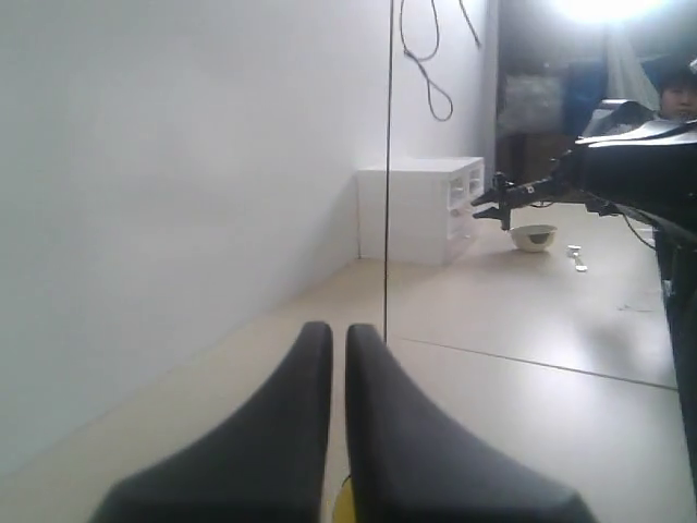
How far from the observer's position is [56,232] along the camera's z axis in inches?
25.55

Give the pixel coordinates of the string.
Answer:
[388,162]

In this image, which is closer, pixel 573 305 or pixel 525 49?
pixel 573 305

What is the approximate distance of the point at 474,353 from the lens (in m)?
0.870

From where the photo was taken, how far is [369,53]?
132.0cm

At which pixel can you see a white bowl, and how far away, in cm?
(533, 235), 139.6 cm

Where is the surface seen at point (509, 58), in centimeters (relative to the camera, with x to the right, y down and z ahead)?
(73.0, -80.2, 241.9)

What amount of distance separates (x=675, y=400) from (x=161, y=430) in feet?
2.231

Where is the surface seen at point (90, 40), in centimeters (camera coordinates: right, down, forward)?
(-31.0, -23.8, 65.7)

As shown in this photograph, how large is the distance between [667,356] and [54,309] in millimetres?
873

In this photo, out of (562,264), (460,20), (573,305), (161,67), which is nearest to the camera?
(161,67)

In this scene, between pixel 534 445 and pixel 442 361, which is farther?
pixel 442 361

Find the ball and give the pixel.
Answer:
(343, 503)

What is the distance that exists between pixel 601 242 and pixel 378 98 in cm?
71.0

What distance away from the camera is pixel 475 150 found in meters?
2.229

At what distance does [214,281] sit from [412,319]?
372 mm

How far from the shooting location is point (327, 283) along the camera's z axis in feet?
4.030

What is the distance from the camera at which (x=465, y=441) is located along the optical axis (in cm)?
7.1

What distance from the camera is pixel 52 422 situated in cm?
68.0

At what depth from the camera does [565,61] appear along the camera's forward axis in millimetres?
2349
